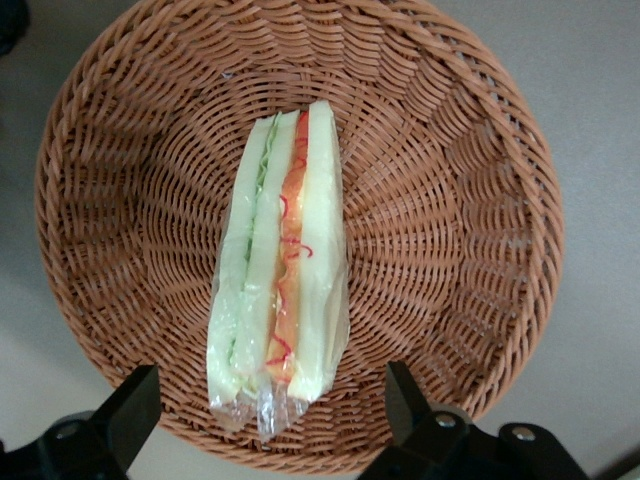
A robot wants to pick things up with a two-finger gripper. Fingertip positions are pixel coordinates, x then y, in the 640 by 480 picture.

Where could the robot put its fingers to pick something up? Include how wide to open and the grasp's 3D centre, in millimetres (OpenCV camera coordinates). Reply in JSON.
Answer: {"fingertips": [[197, 289], [359, 325]], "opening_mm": 74, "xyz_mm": [-20, 27, 171]}

